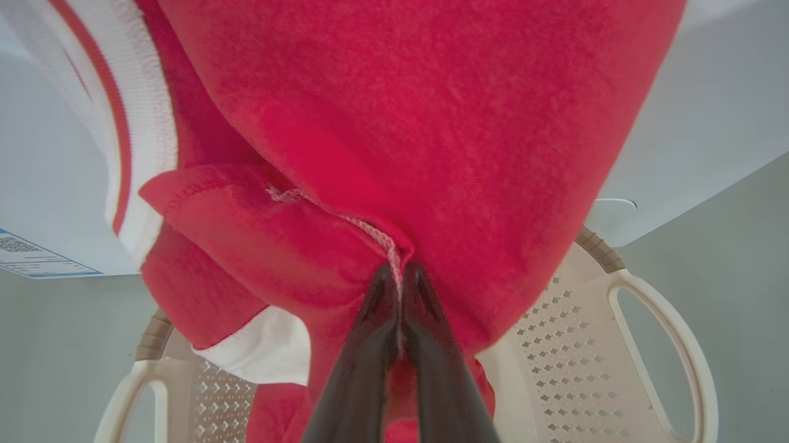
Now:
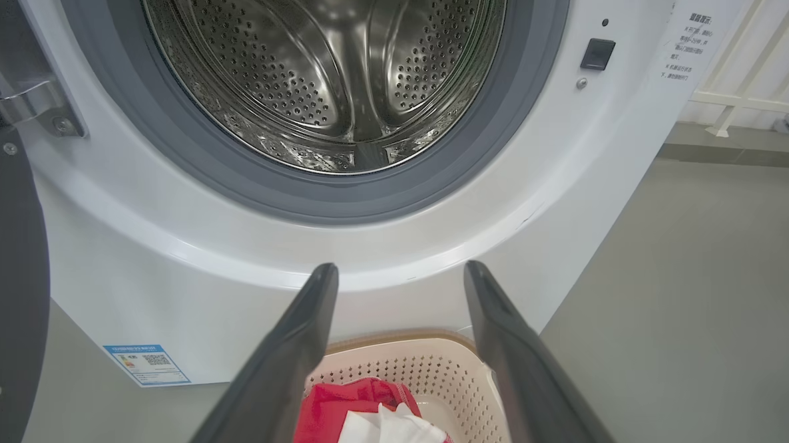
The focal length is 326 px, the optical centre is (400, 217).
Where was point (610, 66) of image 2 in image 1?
out of view
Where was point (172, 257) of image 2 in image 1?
out of view
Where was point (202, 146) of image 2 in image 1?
out of view
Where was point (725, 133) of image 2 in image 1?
out of view
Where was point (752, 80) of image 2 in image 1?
out of view
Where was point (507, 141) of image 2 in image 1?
out of view
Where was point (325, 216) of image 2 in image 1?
out of view
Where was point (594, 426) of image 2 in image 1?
on the gripper
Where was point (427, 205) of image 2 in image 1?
out of view
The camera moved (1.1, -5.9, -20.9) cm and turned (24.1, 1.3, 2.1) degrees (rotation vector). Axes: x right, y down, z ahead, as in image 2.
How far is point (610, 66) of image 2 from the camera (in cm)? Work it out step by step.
Match in image 1: out of view, so can't triangulate
Depth by eye ~ 24.9 cm
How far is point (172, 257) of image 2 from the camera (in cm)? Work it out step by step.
Match in image 1: out of view, so can't triangulate
Depth by eye ~ 29.0 cm
